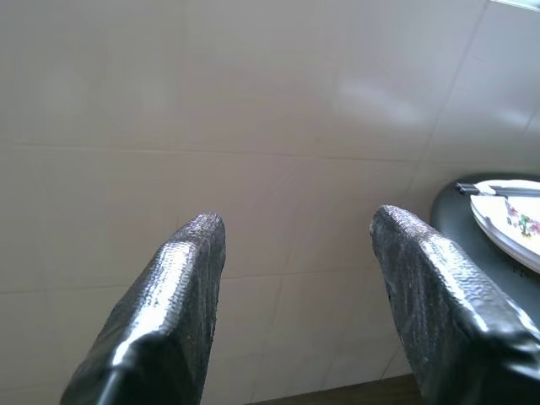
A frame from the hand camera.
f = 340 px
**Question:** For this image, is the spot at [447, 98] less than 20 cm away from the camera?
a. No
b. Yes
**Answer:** a

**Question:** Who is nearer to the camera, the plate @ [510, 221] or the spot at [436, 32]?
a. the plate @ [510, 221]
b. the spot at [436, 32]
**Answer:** a

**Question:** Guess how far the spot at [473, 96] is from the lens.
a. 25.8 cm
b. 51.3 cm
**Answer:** b

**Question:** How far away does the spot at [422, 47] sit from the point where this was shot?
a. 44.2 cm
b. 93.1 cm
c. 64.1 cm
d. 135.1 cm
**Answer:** a

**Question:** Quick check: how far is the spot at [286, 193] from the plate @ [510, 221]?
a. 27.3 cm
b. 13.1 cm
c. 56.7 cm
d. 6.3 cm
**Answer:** a

